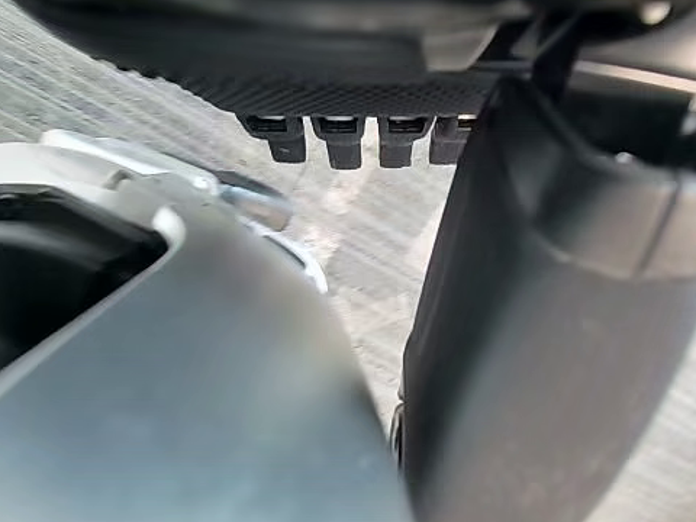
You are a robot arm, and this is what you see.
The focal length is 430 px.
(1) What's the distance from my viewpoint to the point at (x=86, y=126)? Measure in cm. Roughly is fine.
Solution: 52
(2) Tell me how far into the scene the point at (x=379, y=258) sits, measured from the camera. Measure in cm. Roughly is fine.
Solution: 63
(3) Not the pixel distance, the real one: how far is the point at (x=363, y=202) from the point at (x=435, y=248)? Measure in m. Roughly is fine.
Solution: 0.55
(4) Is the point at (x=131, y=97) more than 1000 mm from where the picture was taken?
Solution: No
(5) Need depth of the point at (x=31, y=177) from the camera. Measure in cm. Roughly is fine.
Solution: 28
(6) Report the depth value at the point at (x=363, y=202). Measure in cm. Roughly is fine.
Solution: 60
